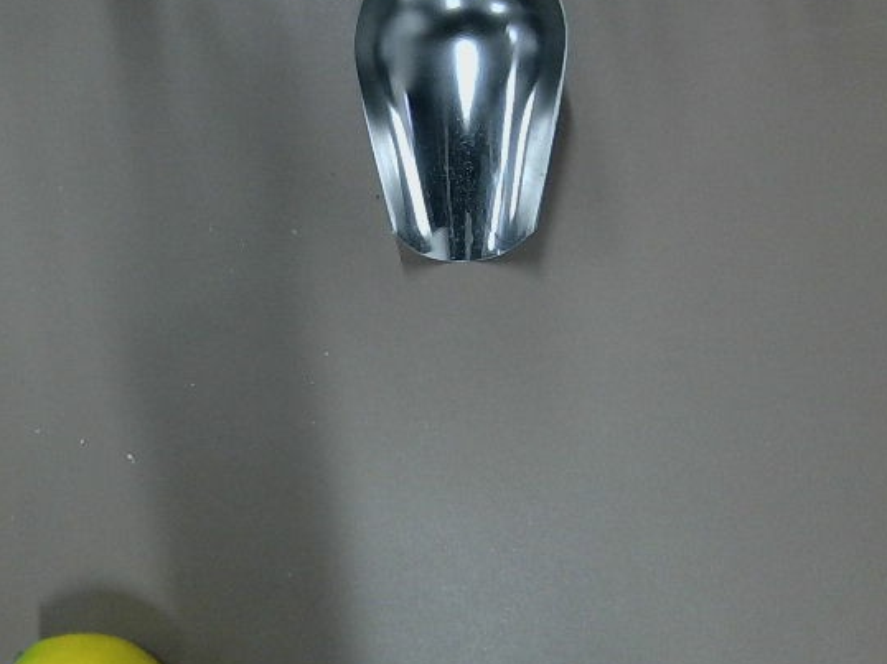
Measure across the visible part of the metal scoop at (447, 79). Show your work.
Real span ≈ 9.4 cm
Edge pixels: (358, 79), (564, 79)
Span in the image = 564 − 358 = 206 px
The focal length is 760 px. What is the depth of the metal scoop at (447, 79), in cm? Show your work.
Depth = focal length × real span / span in the image = 760 × 9.4 / 206 = 34.7 cm
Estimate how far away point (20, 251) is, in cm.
39.8
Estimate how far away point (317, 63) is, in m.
0.389
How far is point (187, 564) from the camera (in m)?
0.387
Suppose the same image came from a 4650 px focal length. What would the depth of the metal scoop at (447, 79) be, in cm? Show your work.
Depth = focal length × real span / span in the image = 4650 × 9.4 / 206 = 212.2 cm
